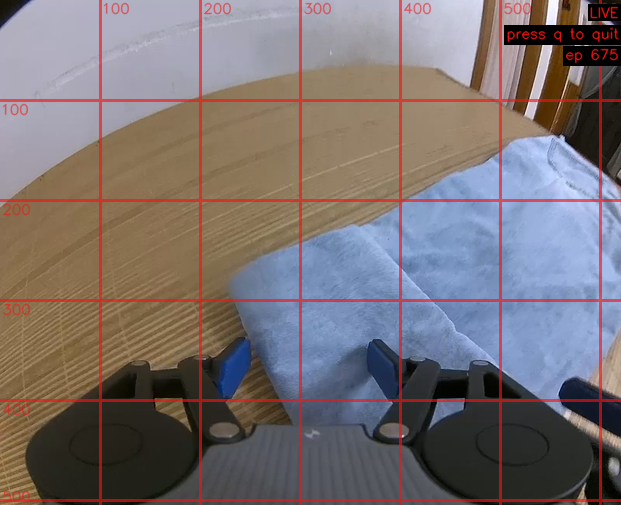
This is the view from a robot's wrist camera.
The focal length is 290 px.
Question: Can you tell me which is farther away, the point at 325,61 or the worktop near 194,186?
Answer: point at 325,61

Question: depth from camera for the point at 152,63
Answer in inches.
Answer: 16

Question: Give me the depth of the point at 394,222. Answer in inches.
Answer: 9

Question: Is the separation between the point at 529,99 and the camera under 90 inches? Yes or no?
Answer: yes

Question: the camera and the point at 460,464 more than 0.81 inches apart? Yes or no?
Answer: yes

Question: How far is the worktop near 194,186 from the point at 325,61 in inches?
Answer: 23

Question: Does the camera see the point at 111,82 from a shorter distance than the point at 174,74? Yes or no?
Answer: yes

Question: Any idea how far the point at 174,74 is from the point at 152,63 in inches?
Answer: 2

